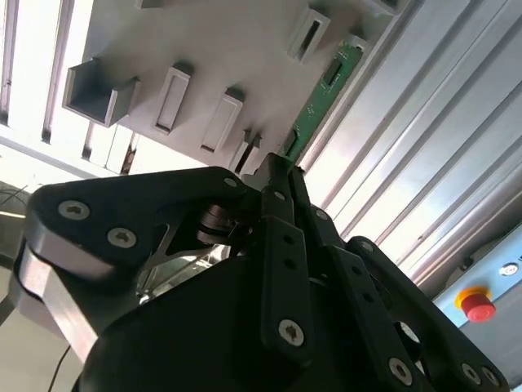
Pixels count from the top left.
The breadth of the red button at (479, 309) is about 2.7 cm.
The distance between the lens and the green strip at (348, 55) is 14.9 cm.
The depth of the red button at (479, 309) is 32.7 cm.
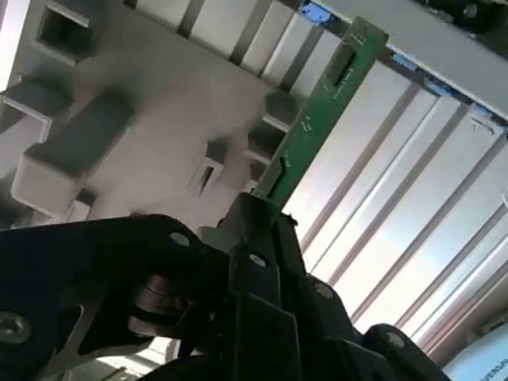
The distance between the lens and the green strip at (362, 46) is 14.8 cm.
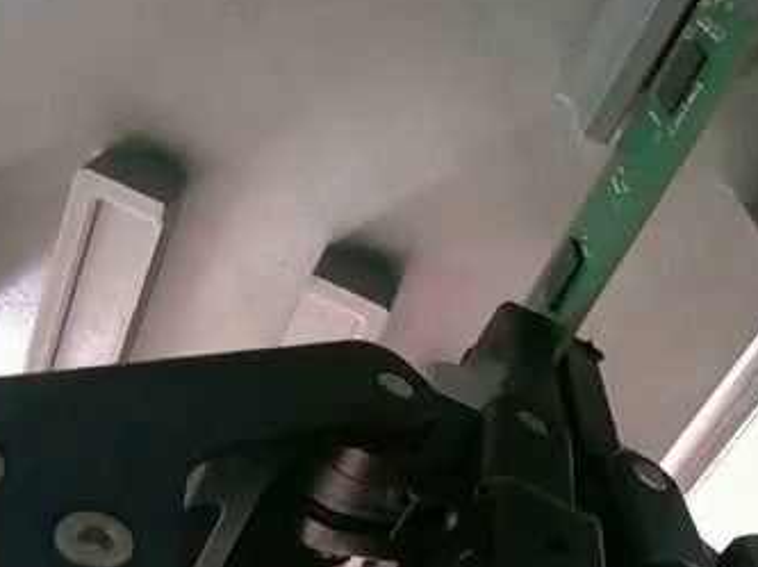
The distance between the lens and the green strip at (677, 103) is 14.8 cm.
